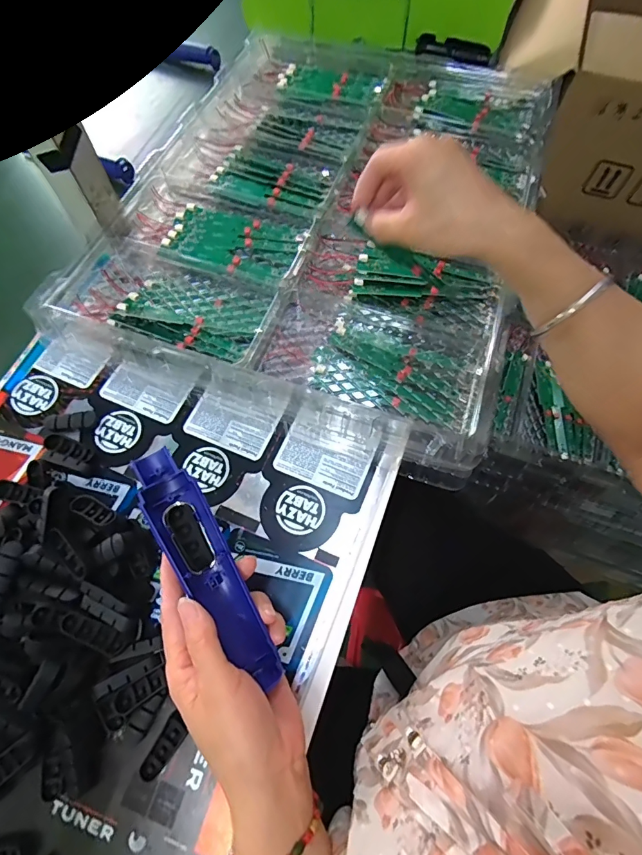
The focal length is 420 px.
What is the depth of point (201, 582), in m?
0.28
